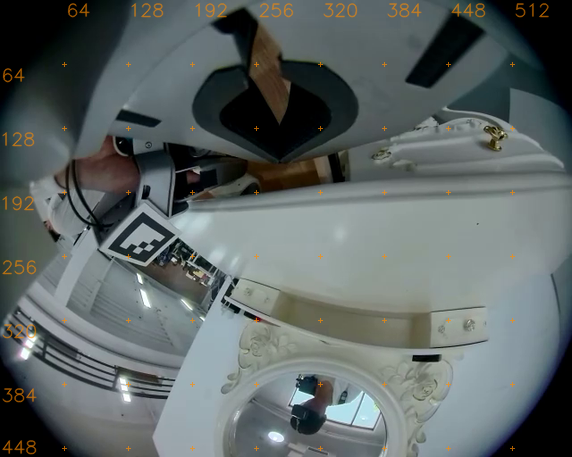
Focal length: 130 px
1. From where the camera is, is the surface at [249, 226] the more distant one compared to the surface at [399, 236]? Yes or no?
yes
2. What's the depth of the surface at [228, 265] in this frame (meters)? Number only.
0.381
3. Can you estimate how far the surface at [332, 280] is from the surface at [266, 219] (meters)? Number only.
0.144
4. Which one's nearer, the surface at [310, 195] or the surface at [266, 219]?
surface at [310, 195]
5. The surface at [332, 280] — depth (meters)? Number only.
0.198
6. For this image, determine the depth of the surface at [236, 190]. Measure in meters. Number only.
0.200
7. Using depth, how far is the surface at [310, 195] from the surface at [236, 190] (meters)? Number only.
0.140
